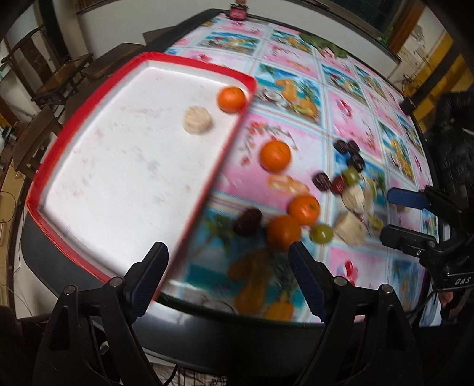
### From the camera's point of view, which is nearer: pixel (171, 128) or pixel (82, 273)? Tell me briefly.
pixel (82, 273)

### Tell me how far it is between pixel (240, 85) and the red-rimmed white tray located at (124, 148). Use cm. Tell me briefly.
They're about 18.8cm apart.

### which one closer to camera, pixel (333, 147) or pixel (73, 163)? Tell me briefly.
The closer one is pixel (73, 163).

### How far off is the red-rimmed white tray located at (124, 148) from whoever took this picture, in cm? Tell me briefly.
Roughly 18.5cm.

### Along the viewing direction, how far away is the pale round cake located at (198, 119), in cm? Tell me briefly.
18.8cm, roughly.

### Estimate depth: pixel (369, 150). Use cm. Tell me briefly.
Pixel (369, 150) sits about 24.6cm away.

